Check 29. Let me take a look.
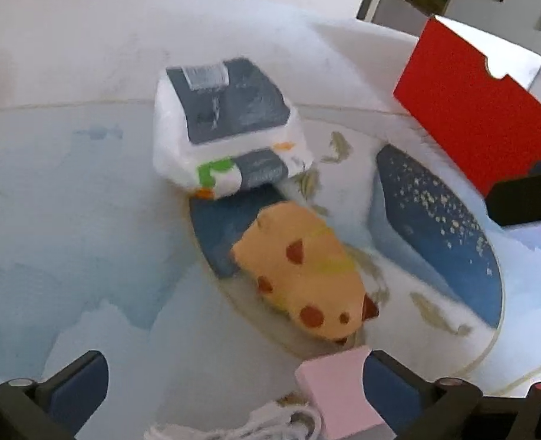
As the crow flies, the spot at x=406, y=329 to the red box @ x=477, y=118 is 9 in.
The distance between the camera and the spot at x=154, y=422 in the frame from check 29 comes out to 7 in.
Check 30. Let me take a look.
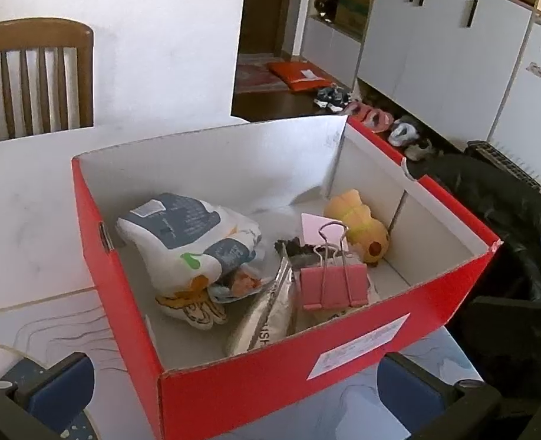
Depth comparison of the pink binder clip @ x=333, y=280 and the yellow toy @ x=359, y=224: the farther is the yellow toy.
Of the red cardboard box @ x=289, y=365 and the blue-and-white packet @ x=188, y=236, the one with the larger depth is the blue-and-white packet.
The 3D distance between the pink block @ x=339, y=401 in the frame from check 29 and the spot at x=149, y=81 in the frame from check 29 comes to 12 in.
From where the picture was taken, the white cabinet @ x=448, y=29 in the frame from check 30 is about 74 in away.
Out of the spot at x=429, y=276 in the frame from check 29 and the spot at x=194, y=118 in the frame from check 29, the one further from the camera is the spot at x=429, y=276 in the frame from check 29.
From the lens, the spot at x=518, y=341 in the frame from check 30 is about 5 in away.
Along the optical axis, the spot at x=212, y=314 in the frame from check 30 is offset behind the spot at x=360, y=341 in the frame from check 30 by 2 in.
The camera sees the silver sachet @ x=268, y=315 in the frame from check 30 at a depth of 11 in.
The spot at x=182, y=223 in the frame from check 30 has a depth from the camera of 13 in.
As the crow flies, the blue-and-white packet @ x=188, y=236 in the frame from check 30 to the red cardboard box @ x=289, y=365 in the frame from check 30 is 6 in.
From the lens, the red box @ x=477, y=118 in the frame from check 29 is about 15 in away.
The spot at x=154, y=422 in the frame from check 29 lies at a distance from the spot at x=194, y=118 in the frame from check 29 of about 6 in.
